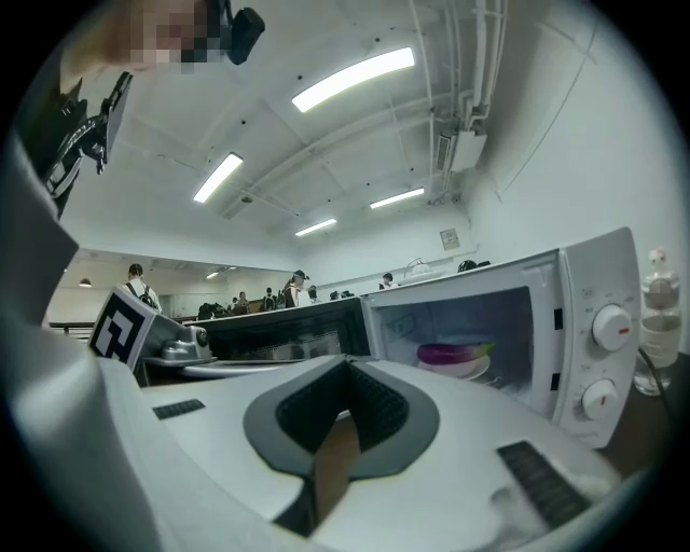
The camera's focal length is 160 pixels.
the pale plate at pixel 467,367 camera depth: 10.1 in
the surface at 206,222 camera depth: 120.8 in
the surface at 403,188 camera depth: 142.5 in
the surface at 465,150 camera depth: 73.7 in
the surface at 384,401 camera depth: 2.5 in
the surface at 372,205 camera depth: 132.9 in
